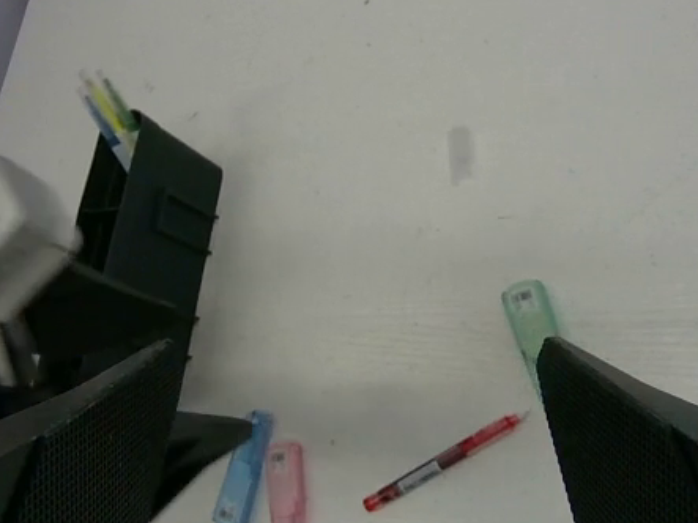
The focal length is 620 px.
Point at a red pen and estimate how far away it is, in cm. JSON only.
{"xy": [464, 449], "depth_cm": 38.2}
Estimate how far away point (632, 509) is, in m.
0.10
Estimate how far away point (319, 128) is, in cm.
52.8
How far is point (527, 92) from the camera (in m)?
0.44
